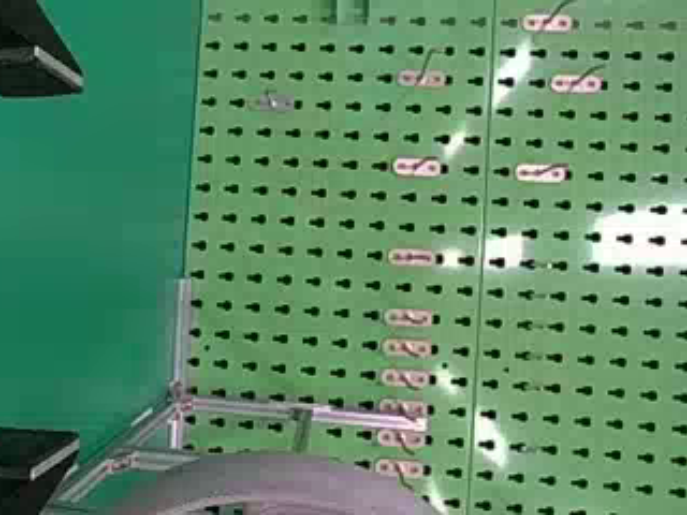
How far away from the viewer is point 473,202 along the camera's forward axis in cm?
79.4

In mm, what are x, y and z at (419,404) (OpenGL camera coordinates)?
(124, -243, -775)

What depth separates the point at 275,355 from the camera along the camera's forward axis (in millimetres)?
774

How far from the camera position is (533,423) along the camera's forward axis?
30.63 inches

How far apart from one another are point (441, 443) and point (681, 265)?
480 mm

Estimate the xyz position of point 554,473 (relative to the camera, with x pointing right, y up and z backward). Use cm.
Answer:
(34.0, -35.0, -77.6)

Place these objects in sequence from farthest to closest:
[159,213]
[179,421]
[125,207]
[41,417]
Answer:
[179,421] → [159,213] → [125,207] → [41,417]

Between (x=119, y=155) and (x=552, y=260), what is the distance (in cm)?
66.9

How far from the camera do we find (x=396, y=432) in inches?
30.45

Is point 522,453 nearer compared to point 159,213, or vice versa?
point 159,213

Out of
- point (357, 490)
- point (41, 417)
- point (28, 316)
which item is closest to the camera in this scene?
point (357, 490)

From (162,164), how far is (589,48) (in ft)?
2.329

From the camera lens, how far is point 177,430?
0.758m

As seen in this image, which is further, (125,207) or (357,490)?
(125,207)

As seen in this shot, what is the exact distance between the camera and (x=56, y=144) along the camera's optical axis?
41.0 cm

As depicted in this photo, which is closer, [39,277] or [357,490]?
[357,490]

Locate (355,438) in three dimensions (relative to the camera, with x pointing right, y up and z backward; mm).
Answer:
(18, -303, -774)

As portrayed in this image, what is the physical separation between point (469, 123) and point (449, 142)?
0.044 metres

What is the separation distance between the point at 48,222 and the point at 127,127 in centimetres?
19.5

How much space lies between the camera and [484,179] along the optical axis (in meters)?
0.786

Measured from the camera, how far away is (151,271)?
0.650m

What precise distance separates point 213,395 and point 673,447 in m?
0.746

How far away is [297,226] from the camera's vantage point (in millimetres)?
780
